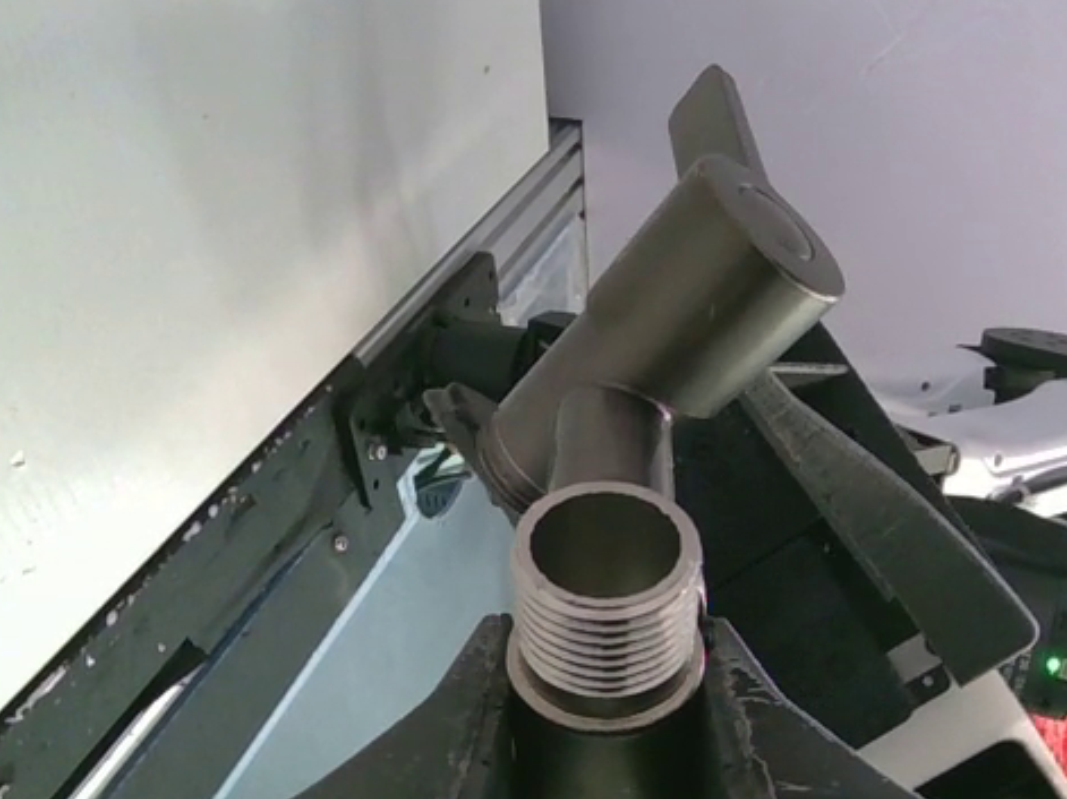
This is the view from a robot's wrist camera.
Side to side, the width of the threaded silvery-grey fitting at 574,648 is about 0.8 in.
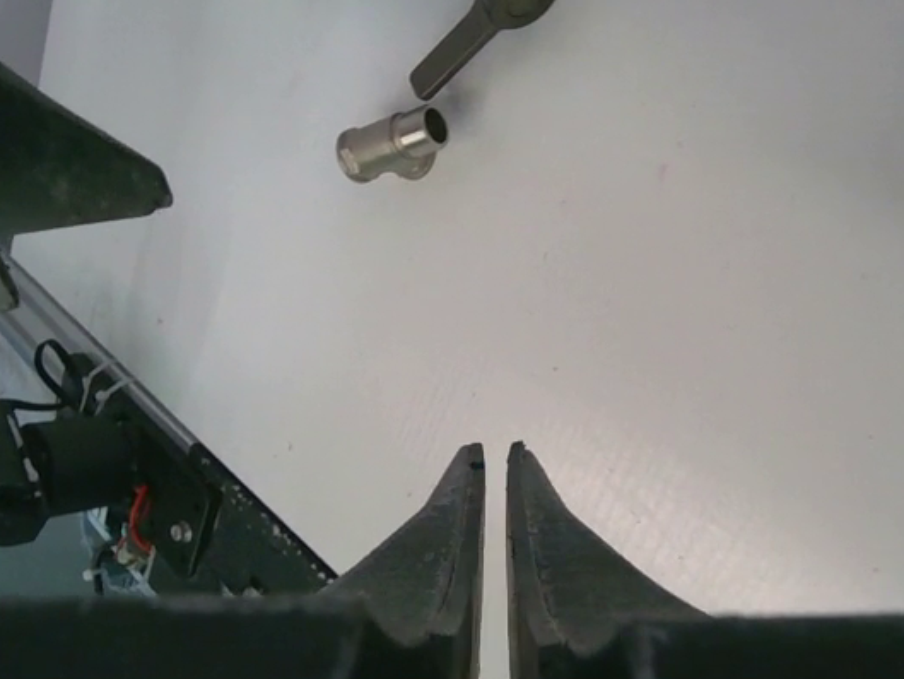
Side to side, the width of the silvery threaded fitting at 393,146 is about 1.1 in.
